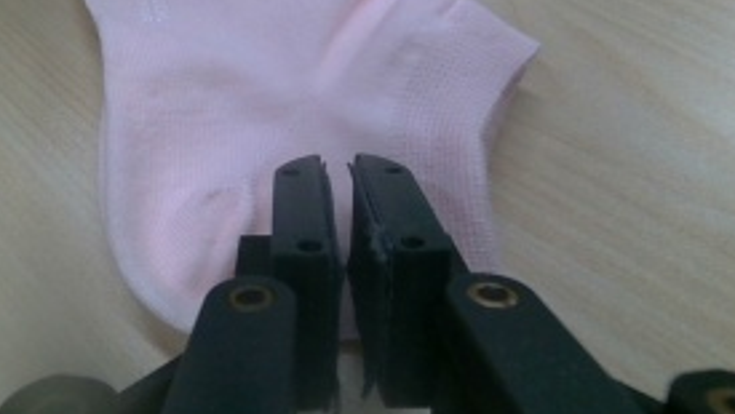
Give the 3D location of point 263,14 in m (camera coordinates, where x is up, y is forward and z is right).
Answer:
(0.047, 0.136, -0.025)

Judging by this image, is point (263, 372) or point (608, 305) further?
point (608, 305)

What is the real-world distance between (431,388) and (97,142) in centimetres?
9.1

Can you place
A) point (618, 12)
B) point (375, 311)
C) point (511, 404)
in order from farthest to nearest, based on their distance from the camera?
point (618, 12) → point (375, 311) → point (511, 404)

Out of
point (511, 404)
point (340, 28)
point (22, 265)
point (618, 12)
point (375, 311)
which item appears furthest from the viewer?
point (618, 12)

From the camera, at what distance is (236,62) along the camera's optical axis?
4.79 inches

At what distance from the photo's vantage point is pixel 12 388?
0.10 meters

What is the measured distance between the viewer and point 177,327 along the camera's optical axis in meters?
0.09

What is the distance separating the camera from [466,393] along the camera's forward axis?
0.07m

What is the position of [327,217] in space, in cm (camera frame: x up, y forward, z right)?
(-0.1, 8.0, -0.6)

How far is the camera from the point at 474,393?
6.3 centimetres

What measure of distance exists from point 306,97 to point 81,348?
66 mm

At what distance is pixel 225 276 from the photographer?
9.5cm

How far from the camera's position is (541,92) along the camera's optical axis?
142 mm

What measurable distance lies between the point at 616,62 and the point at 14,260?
0.477 ft

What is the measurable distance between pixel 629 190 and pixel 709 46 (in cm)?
5.2

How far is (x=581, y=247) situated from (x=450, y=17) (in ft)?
0.18

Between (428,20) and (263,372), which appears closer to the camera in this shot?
(263,372)

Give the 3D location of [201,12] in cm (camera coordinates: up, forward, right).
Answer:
(4.8, 13.6, -4.1)

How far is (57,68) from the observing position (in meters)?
0.14

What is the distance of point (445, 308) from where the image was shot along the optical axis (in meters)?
0.07
